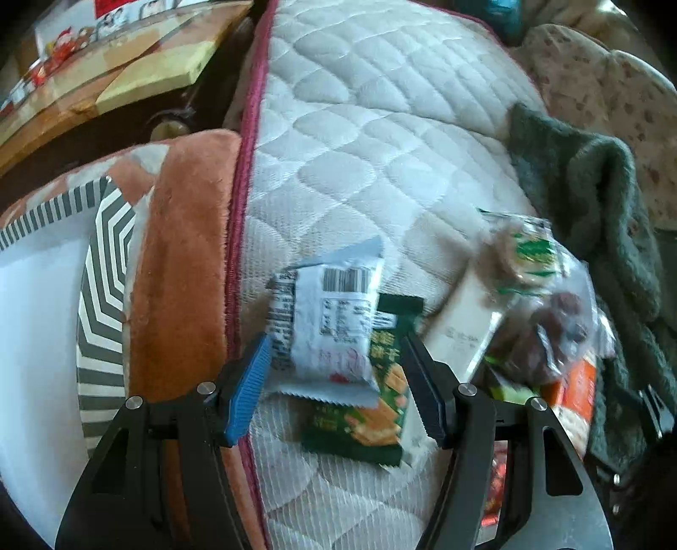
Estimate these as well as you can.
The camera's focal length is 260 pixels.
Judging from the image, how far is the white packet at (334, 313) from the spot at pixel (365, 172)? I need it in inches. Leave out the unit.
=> 5.7
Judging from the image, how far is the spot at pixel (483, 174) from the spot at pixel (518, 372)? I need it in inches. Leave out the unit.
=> 9.5
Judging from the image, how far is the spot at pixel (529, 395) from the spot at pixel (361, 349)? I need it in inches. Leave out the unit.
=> 4.8
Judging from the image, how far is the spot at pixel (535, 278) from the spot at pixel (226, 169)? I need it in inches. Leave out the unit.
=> 8.8
